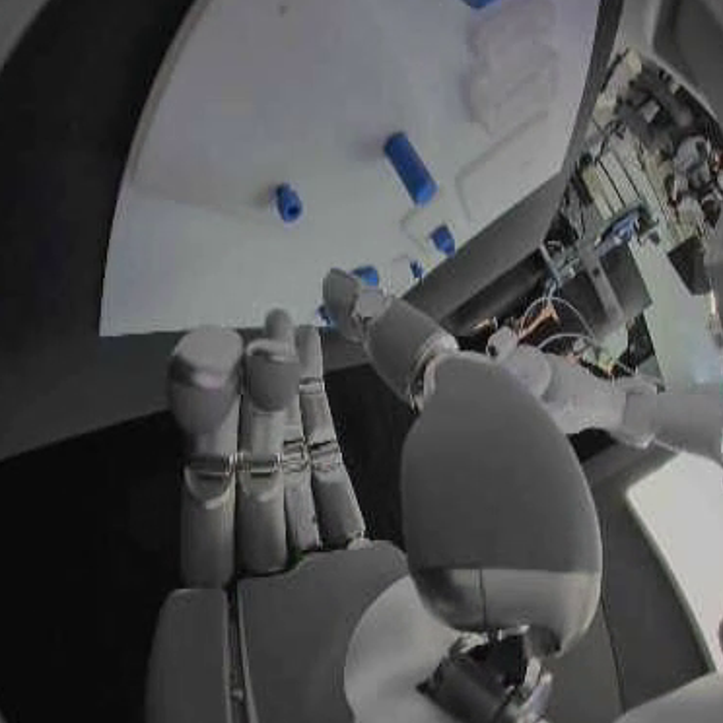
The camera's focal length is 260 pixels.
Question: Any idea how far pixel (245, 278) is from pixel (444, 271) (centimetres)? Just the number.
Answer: 35

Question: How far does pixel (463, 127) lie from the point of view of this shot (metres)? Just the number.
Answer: 0.17

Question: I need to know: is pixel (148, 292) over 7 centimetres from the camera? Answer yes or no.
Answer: yes

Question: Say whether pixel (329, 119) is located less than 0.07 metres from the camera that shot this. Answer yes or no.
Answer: no

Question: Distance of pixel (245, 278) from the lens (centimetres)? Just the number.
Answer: 20

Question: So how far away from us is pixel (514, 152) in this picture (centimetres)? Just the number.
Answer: 21

